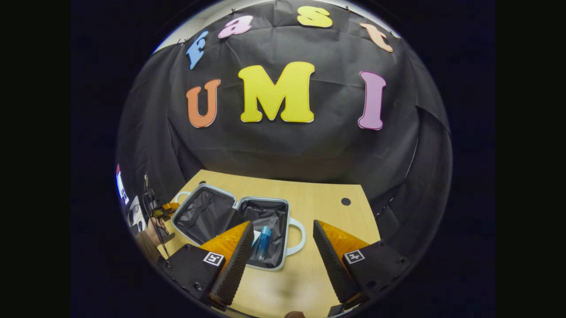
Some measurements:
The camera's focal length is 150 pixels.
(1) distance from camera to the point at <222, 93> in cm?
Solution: 62.8
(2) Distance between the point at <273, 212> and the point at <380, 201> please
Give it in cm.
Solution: 78.8
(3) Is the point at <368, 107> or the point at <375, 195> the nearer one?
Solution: point at <368, 107>
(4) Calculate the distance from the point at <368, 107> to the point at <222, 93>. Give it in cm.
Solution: 74.5
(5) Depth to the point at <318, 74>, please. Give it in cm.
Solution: 50.0
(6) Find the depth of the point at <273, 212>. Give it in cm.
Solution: 57.8
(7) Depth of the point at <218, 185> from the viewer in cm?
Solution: 77.2
